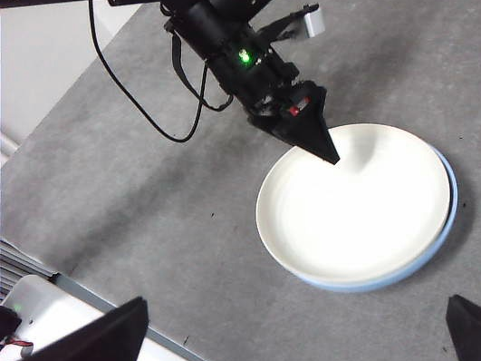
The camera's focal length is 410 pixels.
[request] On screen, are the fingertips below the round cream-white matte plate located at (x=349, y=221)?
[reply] Yes.
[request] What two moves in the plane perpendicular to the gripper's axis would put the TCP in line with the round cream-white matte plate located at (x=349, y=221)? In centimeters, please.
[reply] Go 5.6 cm to the right and 9.8 cm down.
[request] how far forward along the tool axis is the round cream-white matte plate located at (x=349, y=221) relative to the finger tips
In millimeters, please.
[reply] Around 301 mm to go.
